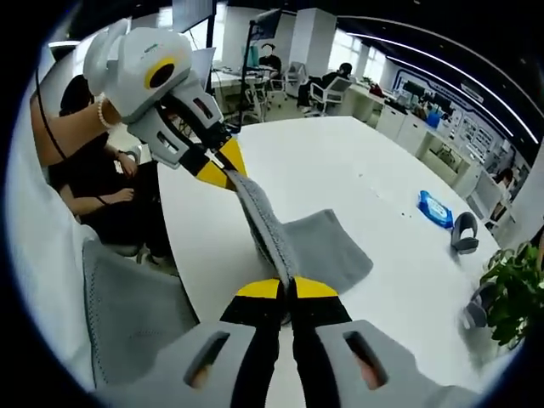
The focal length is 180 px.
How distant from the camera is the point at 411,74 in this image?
382.8 centimetres

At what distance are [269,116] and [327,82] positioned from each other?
1.116 meters

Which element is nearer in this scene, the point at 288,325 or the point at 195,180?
the point at 288,325

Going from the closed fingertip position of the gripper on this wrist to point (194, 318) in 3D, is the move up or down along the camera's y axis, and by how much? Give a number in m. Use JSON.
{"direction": "down", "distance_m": 0.153}

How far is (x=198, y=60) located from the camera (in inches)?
24.41

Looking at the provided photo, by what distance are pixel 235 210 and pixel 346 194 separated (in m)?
0.312

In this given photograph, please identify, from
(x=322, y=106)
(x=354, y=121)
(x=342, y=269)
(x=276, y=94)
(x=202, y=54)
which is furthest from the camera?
(x=276, y=94)

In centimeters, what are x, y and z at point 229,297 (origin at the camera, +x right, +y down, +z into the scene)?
(-9.1, 17.3, 27.1)

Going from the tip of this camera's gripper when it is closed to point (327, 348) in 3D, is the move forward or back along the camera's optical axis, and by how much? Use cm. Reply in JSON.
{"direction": "back", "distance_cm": 8.6}

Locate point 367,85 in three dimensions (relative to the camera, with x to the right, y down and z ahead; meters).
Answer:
(2.573, -3.395, 4.151)

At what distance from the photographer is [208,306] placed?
0.825 ft

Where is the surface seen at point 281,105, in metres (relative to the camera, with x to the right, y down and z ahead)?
(0.001, -1.790, 3.143)

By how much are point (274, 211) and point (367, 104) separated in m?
3.648

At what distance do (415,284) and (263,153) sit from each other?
0.601 m

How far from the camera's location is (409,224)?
1.458ft

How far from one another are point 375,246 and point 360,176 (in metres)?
0.281

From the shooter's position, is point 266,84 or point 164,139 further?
point 266,84

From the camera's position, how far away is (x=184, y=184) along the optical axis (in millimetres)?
446

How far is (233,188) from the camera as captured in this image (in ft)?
0.591

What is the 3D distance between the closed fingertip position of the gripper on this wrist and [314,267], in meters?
0.226

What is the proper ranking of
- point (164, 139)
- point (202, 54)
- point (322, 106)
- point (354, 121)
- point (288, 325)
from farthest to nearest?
point (322, 106)
point (354, 121)
point (202, 54)
point (288, 325)
point (164, 139)

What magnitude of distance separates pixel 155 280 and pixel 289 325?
0.241 m

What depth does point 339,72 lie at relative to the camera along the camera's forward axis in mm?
2219

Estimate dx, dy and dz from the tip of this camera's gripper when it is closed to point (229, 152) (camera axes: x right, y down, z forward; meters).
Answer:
(-0.064, -0.102, 0.047)

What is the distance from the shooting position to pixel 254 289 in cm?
9.0

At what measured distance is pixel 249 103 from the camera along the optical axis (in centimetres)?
218.5

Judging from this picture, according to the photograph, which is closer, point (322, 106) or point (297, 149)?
point (297, 149)
